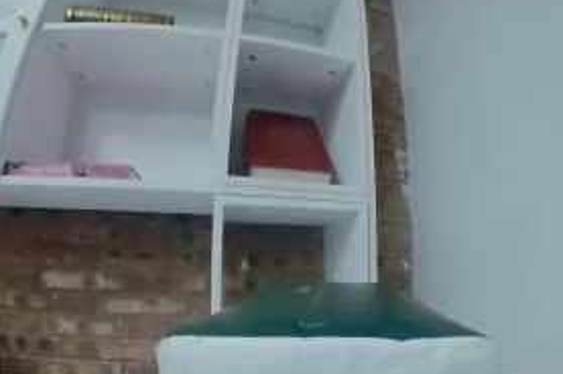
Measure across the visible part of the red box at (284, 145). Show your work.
Real size ~ 19.2 cm
Endpoints: (242, 141), (329, 150)
Size in pixels = sqrt((329 - 242)**2 + (150 - 141)**2) = 87 px
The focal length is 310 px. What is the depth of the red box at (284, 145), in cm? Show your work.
Depth = focal length * real size / size in pixels = 310 * 19.2 / 87 = 68.4 cm
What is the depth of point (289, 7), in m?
0.788
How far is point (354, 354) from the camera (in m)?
0.061
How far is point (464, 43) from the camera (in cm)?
77.1
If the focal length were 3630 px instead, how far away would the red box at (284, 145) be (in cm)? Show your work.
Depth = focal length * real size / size in pixels = 3630 * 19.2 / 87 = 801.1 cm
